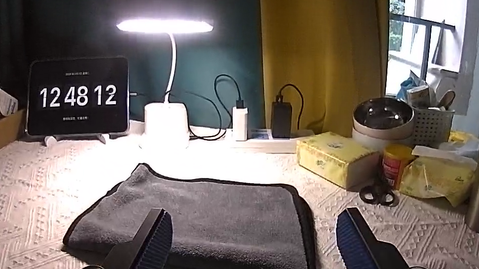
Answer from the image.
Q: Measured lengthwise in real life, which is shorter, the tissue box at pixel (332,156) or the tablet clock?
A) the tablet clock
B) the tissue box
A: B
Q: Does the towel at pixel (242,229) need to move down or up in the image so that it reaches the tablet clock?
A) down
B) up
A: B
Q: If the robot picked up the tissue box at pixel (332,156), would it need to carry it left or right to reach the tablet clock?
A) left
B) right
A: A
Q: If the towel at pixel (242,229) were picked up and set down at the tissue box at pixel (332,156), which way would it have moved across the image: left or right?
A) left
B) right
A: B
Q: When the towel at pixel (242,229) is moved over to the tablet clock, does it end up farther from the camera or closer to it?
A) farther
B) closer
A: A
